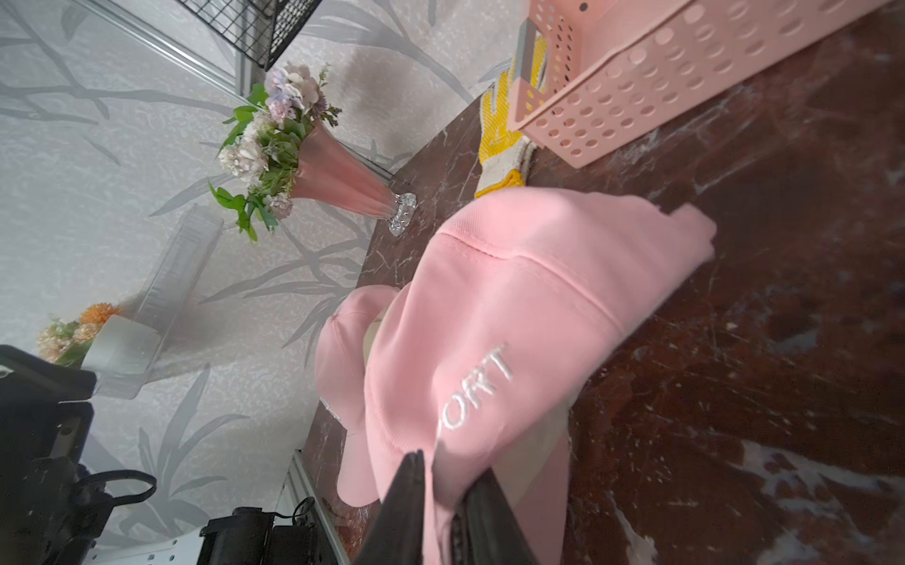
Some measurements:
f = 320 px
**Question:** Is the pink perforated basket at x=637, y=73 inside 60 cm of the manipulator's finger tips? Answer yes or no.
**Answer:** Yes.

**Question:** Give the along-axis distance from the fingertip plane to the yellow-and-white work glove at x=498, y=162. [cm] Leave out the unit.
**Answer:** 36.7

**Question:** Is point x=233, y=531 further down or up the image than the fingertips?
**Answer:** Down.

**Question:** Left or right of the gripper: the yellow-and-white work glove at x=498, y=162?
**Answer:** right

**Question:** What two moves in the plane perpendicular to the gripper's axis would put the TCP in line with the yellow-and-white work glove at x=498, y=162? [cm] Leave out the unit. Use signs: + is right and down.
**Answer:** (6.9, -3.7)

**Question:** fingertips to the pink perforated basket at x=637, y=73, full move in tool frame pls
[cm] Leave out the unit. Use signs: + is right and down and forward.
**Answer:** (13.1, -11.1, 19.2)

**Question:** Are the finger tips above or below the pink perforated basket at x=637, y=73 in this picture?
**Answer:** Below.

